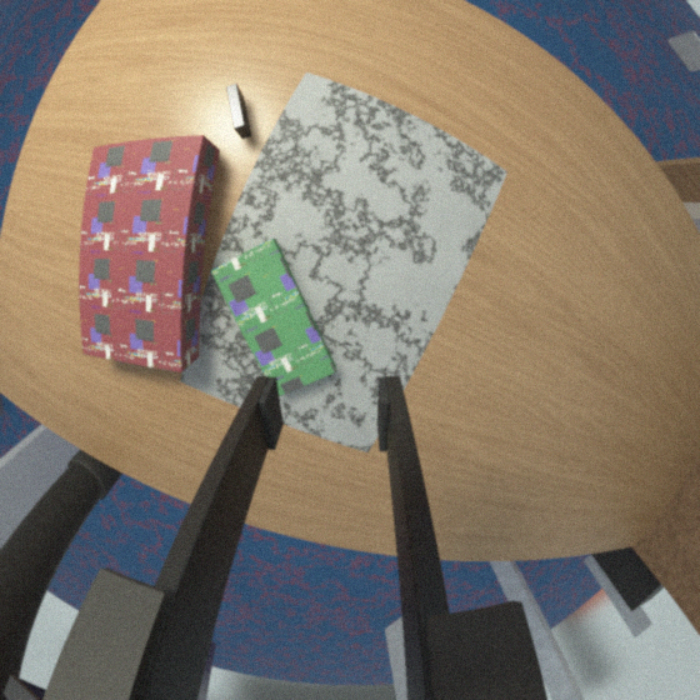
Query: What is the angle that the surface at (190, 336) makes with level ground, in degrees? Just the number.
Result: 90
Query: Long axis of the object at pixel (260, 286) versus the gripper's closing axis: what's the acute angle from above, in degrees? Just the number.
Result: 68
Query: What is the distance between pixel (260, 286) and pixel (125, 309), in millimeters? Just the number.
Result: 148
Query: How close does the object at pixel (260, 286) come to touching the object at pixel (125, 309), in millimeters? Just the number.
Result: 17
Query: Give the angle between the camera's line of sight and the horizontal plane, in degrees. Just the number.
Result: 72
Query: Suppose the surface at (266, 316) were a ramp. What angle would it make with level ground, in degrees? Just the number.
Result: 0
